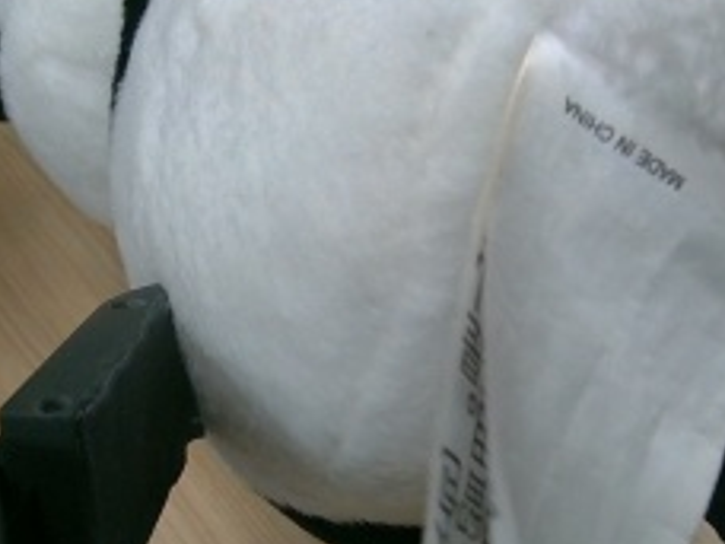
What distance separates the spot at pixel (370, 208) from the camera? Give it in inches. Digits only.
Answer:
3.3
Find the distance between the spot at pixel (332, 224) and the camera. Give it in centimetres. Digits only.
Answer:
8.6
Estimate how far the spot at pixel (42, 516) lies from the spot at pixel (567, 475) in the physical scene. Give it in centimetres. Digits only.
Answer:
4.9
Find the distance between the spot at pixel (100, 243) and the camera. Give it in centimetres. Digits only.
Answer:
26.7
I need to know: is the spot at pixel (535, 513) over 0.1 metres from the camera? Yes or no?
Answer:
no
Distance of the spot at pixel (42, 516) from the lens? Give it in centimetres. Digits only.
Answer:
6.4
